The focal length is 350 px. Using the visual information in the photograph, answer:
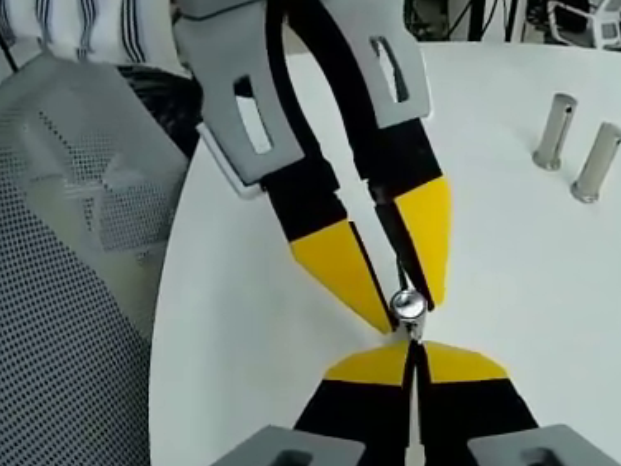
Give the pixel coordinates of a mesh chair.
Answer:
[27,281]

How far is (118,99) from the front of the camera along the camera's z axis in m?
0.251

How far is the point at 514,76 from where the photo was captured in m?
0.356

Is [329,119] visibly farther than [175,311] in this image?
Yes

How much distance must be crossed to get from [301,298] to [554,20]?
2.183m

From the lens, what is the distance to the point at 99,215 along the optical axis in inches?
8.65

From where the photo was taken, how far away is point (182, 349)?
190 millimetres

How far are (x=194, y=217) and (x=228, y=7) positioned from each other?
188mm

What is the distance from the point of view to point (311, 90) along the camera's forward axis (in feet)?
1.228

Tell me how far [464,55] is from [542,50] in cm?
16.6

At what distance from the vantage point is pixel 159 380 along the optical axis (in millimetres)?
178

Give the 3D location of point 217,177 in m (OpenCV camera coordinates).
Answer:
(-0.081, -0.045, 0.291)

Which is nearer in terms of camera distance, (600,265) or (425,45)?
(600,265)

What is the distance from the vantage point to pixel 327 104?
347mm

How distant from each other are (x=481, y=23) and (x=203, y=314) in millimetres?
818

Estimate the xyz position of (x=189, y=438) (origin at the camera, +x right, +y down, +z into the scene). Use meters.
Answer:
(-0.071, 0.108, 0.154)

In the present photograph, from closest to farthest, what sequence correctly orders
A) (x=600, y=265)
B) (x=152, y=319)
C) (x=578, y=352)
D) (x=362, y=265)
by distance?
1. (x=362, y=265)
2. (x=578, y=352)
3. (x=600, y=265)
4. (x=152, y=319)

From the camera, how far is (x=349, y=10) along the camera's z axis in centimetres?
10.4
